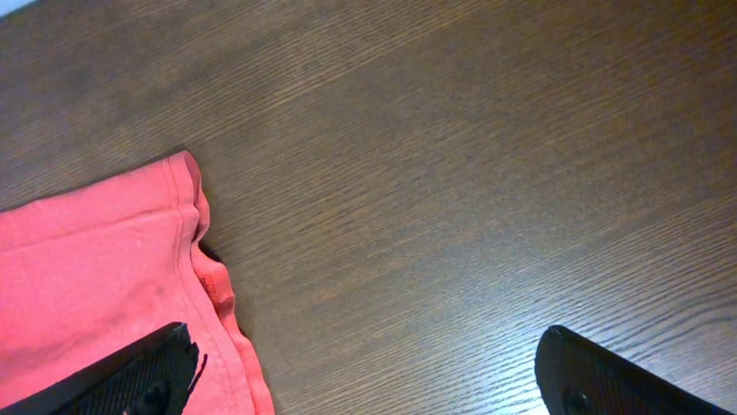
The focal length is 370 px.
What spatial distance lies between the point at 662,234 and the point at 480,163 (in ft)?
0.448

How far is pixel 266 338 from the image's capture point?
26.6 cm

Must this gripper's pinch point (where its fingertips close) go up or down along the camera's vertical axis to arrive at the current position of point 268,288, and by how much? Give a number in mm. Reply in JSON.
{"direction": "down", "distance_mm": 24}

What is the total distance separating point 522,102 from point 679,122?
111 mm

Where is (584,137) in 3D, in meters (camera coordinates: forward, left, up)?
(0.260, -0.154, 0.048)

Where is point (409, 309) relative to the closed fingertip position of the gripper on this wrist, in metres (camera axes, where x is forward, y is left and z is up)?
(0.169, -0.031, -0.038)

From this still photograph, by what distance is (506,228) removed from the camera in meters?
0.262

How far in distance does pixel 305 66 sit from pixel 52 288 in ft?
0.794

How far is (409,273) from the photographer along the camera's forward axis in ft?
0.864

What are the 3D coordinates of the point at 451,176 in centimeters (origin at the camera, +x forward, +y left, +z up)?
(26.3, -6.1, 2.1)

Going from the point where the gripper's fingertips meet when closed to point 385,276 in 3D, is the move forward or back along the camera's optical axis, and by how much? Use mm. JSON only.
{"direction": "forward", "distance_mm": 169}

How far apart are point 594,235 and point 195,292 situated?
0.284 m

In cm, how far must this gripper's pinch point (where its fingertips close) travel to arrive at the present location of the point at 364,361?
18.6

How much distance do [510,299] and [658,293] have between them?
103 mm

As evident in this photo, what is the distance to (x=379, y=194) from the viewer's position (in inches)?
10.38

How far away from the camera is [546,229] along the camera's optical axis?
0.856ft

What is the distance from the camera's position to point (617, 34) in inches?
10.25

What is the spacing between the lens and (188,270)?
0.263 meters

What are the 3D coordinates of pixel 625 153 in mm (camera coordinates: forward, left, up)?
(259, -183, 37)

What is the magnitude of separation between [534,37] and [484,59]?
3.9cm

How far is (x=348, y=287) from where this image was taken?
0.867 feet

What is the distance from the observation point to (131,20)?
0.879 feet
